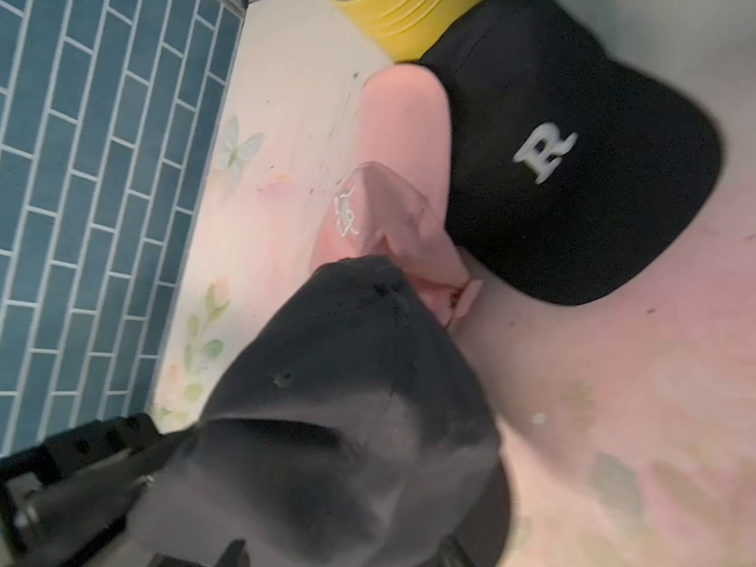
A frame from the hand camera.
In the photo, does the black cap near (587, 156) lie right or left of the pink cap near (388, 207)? Right.
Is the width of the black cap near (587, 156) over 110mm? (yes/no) Yes.
